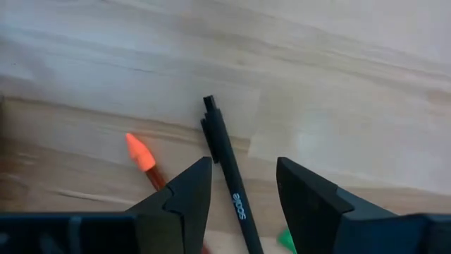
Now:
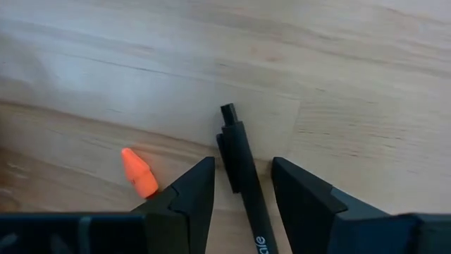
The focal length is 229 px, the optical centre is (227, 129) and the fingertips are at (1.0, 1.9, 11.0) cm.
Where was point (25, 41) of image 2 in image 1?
[29, 46]
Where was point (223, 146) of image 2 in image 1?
[205, 128]
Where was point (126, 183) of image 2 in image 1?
[129, 162]
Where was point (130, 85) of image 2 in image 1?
[127, 82]
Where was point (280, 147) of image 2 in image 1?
[247, 127]
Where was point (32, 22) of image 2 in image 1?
[34, 29]
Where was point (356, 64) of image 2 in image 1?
[298, 67]
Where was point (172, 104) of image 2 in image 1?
[163, 96]
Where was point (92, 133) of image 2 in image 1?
[96, 122]
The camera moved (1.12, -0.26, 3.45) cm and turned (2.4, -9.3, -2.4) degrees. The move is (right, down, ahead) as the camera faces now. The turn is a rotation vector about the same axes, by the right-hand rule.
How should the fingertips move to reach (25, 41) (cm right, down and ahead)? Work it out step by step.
In image 1: (29, 46)
Lens distortion: small
Corrected for the turn = (29, 46) rotated by (-2.4, 9.3, 2.4) degrees = (91, 59)
Parallax in x = 91 - 25 = 66 px
Pixels from centre = 91 - 227 = -136 px
Depth = (focal length * move right - pixels from centre * move ahead) / parallax = (229 * 1.12 - (-136) * 3.45) / 66 = (256.48 - (-469.2)) / 66 = 725.68 / 66 = 11.0 cm
Right of the camera = (x - centre x) * depth / focal length = (25 - 227) * 11.0 / 229 = -9.7 cm
Down from the camera = (y - centre y) * depth / focal length = (41 - 129) * 11.0 / 229 = -4.2 cm
From the fingertips = (right, down, depth) - fingertips = (-9.7, -4.2, 11.0) - (1.0, 1.9, 11.0) = (-10.7, -6.1, 0.0) cm
Between the fingers? no
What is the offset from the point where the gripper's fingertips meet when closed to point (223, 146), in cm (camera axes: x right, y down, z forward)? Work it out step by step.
In image 1: (205, 128)
Lens distortion: small
Corrected for the turn = (205, 128) rotated by (-2.4, 9.3, 2.4) degrees = (242, 137)
Parallax in x = 242 - 223 = 19 px
Pixels from centre = 242 - 227 = 15 px
Depth = (focal length * move right - pixels from centre * move ahead) / parallax = (229 * 1.12 - 15 * 3.45) / 19 = (256.48 - 51.75) / 19 = 204.73 / 19 = 10.8 cm
Right of the camera = (x - centre x) * depth / focal length = (223 - 227) * 10.8 / 229 = -0.2 cm
Down from the camera = (y - centre y) * depth / focal length = (146 - 129) * 10.8 / 229 = 0.8 cm
From the fingertips = (right, down, depth) - fingertips = (-0.2, 0.8, 10.8) - (1.0, 1.9, 11.0) = (-1.2, -1.1, -0.2) cm
Between the fingers? maybe
